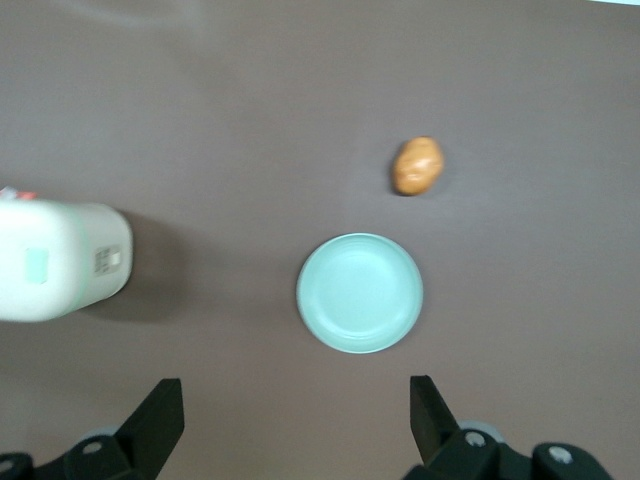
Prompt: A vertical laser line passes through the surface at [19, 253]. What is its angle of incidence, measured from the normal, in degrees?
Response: 3°

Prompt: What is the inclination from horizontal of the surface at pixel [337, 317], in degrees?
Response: 2°

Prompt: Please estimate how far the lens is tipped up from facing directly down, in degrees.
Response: 5°

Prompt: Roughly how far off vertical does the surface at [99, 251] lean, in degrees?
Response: 3°

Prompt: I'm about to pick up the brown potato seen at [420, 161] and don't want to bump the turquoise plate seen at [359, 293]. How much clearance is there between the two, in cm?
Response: 7.4 centimeters

